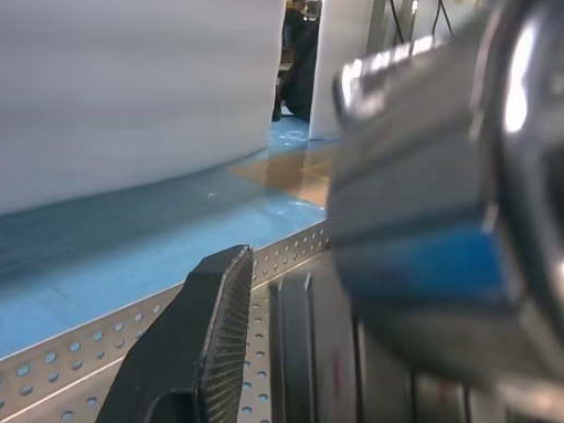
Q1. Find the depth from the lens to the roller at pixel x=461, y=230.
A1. Around 49 mm.

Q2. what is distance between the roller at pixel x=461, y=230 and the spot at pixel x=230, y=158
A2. Around 717 mm.

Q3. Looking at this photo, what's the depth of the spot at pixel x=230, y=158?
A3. Around 752 mm.

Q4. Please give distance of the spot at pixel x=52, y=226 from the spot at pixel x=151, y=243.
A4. Around 112 mm.

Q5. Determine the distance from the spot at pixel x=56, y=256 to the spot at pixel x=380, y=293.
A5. Around 418 mm.

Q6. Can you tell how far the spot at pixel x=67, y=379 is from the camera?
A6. Around 274 mm.

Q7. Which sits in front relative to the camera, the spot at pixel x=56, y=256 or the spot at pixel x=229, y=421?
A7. The spot at pixel x=229, y=421.

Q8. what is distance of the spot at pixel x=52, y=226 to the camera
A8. Around 467 mm.

